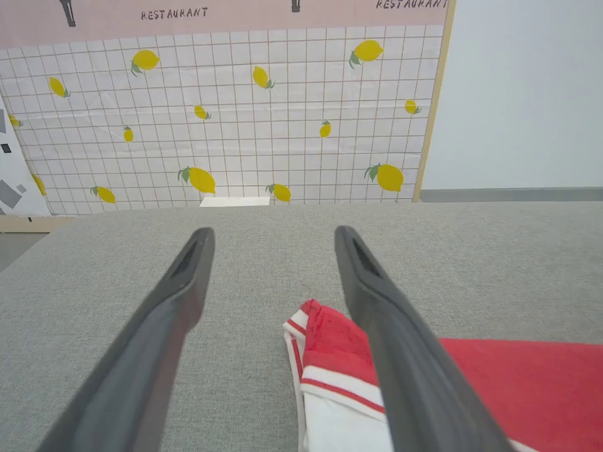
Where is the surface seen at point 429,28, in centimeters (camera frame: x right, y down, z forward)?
(32.0, -49.5, 77.8)

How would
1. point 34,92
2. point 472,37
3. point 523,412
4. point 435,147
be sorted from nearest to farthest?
1. point 523,412
2. point 34,92
3. point 472,37
4. point 435,147

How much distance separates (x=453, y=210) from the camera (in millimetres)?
457

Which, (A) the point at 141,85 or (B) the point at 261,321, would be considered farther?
(A) the point at 141,85

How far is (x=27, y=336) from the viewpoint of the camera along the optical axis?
0.794 feet

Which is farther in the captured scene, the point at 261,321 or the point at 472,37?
the point at 472,37

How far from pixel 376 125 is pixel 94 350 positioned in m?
0.856

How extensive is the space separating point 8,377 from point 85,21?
0.886m

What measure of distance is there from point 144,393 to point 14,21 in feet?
3.704

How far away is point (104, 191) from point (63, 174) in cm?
14.5

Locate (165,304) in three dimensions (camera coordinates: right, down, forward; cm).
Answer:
(-3.4, 2.0, 7.3)

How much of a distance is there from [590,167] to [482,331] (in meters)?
1.336

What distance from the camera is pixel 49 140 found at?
2.797 feet

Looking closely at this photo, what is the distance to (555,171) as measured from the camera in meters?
1.199

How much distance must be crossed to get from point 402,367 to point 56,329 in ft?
1.015

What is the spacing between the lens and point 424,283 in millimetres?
308

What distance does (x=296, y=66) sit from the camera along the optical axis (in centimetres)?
79.9

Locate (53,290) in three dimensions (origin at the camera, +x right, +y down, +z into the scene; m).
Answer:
(-0.264, 0.070, 0.294)

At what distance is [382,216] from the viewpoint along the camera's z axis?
1.425 ft

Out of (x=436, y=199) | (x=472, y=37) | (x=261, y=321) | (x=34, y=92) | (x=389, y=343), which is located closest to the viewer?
(x=389, y=343)

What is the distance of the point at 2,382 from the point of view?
205mm

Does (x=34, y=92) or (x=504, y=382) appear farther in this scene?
(x=34, y=92)

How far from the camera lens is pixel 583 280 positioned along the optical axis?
12.53 inches
